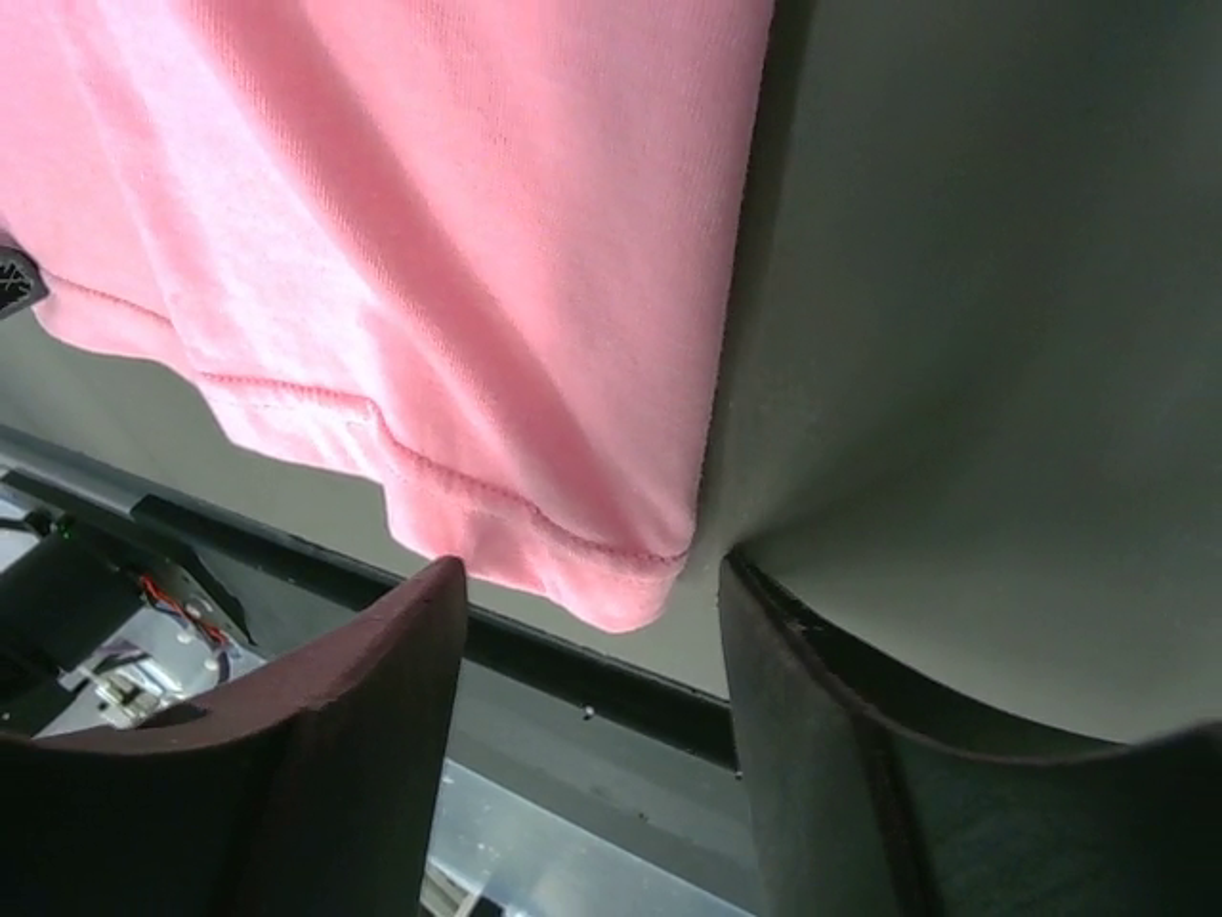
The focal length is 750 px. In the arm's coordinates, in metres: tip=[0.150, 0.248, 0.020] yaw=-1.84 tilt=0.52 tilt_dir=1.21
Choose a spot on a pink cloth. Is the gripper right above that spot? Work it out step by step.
Pink cloth: pixel (422, 234)
Where the gripper would land: (592, 566)
Offset right in the picture ≈ -0.032 m
Offset up in the picture ≈ 0.061 m
Picture right, in the arm's axes = (cos(yaw), sin(yaw)) = (cos(-1.84), sin(-1.84)) = (-0.266, -0.964)
Picture up, in the arm's axes = (-sin(yaw), cos(yaw)) = (0.964, -0.266)
Move = offset right × picture right + offset up × picture up = -0.032 × (-0.266, -0.964) + 0.061 × (0.964, -0.266) = (0.067, 0.015) m
New position = tip + move = (0.150, 0.248) + (0.067, 0.015) = (0.217, 0.263) m
Length of the move = √(0.067² + 0.015²) = 0.069 m
Lined up (within 0.02 m)? 0.069 ≥ 0.02, so no
